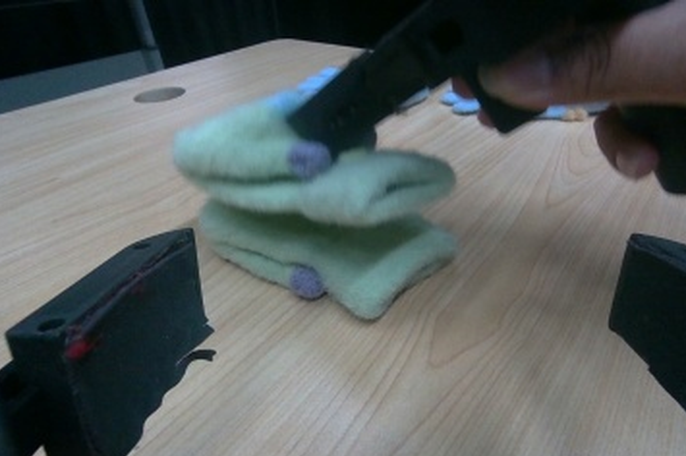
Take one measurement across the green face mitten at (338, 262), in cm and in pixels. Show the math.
Real size: about 10.2 cm
Edges: (220, 255), (436, 269)
Size in pixels = sqrt((436 - 220)^2 + (269 - 255)^2) = 216 px
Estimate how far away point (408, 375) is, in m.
0.150
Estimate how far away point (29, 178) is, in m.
0.285
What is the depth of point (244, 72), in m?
0.483
